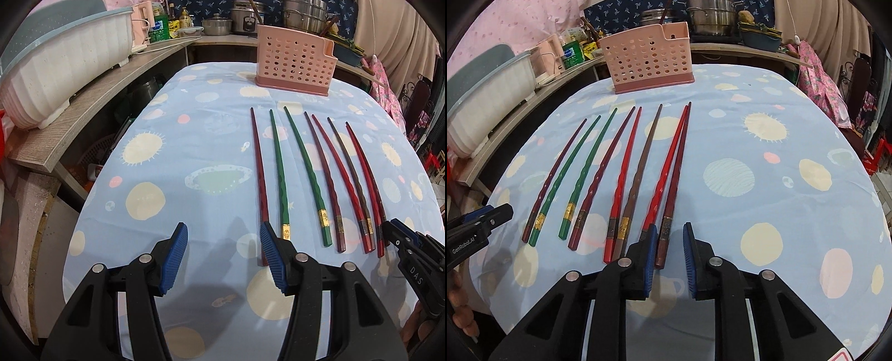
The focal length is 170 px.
**Question:** Compute the depth of the pink perforated plastic utensil holder @ (295, 69) in camera coordinates.
A: 0.287 meters B: 0.196 meters C: 0.420 meters D: 0.134 meters
**Answer:** A

**Question:** Compute the depth of the light-blue planet-print tablecloth @ (195, 133) in camera coordinates.
A: 0.235 meters B: 0.126 meters
**Answer:** A

**Question:** Compute the depth of the spot at pixel (201, 150) in camera coordinates.
A: 0.214 meters B: 0.100 meters
**Answer:** A

**Question:** Compute the depth of the spot at pixel (272, 235) in camera coordinates.
A: 0.099 meters B: 0.032 meters C: 0.068 meters D: 0.046 meters
**Answer:** A

